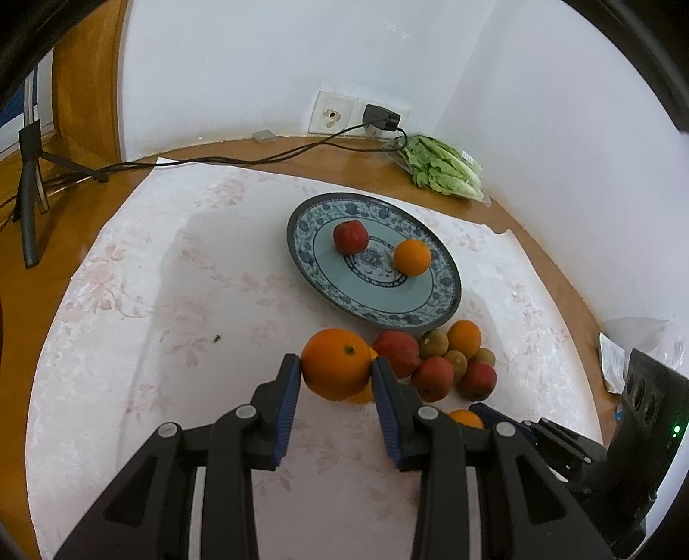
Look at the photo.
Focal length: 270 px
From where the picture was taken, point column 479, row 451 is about 0.063 meters away.
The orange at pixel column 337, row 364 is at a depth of 0.112 meters.
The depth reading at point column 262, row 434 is 0.073 meters.
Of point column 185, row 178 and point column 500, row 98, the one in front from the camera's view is point column 185, row 178.
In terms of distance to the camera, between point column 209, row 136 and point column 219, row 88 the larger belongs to point column 209, row 136.
